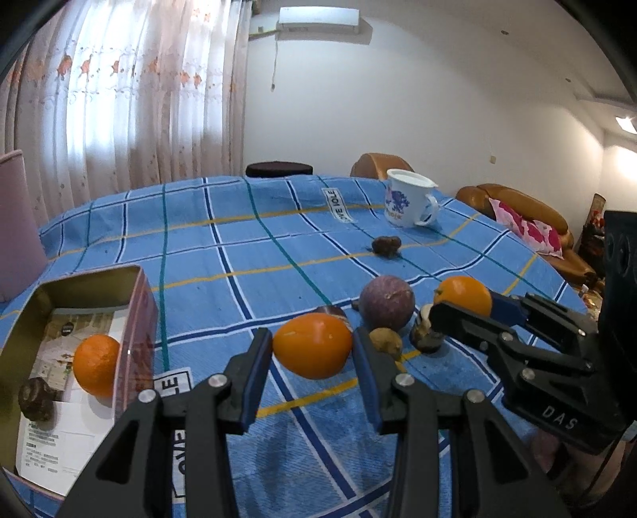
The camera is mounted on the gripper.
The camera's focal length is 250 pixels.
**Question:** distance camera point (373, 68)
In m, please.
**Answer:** 1.75 m

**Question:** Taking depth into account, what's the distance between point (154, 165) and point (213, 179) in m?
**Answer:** 1.07 m

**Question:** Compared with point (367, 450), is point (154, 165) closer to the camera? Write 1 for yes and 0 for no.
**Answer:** 0

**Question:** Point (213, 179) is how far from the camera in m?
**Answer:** 0.40 m

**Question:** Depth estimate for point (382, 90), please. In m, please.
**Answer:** 1.87 m

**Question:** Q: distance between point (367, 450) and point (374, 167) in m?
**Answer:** 1.48 m

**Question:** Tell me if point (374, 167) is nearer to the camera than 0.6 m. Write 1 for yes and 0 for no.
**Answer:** 0

